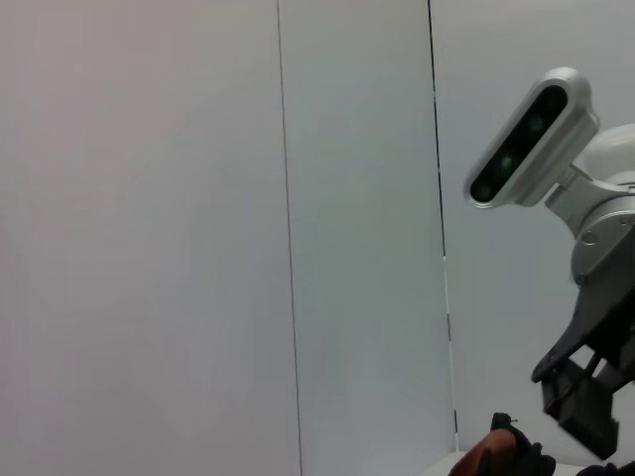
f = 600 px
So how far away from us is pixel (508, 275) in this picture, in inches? About 36.3 inches
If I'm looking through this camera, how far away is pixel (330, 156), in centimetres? About 74.8 centimetres
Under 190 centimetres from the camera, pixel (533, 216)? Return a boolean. True
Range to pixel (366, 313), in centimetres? About 79.2 centimetres
